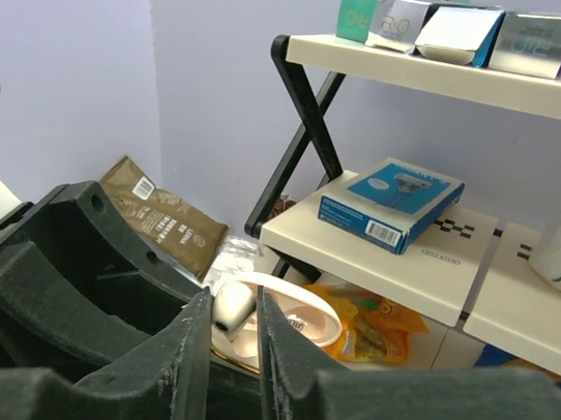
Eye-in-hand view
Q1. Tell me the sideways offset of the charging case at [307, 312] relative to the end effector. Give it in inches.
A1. right by 1.2 inches

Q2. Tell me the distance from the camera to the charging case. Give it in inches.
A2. around 6.6 inches

